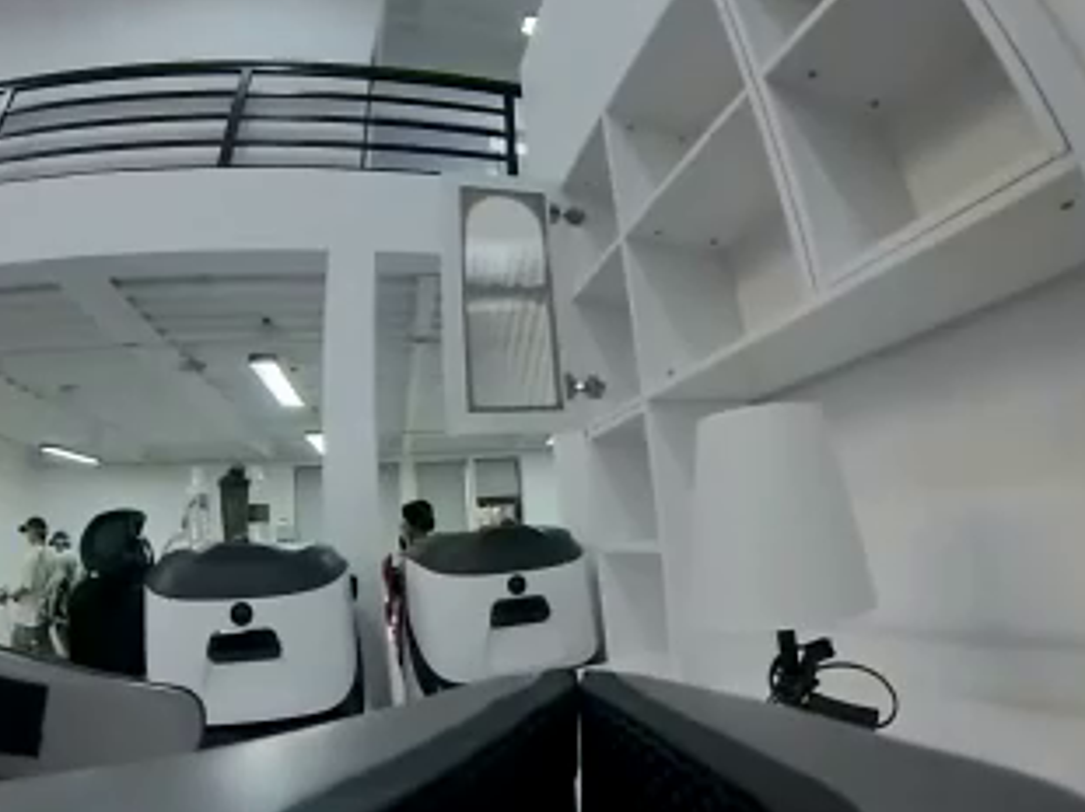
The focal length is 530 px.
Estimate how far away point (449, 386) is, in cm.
110.5
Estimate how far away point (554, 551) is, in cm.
156.7
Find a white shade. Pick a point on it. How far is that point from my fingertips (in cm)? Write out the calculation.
Where the fingertips would meet: at (543, 677), depth ≈ 10.7 cm
White shade: at (775, 530), depth ≈ 39.0 cm
Forward = object depth - fingertip depth = 39.0 - 10.7 = 28.3 cm
Right of the fingertips ≈ 16.0 cm
Down from the fingertips ≈ 2.5 cm
Total distance = sqrt(forward^2 + right^2 + down^2) = sqrt(28.3^2 + 16.0^2 + 2.5^2) = 32.6 cm
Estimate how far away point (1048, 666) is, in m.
0.479
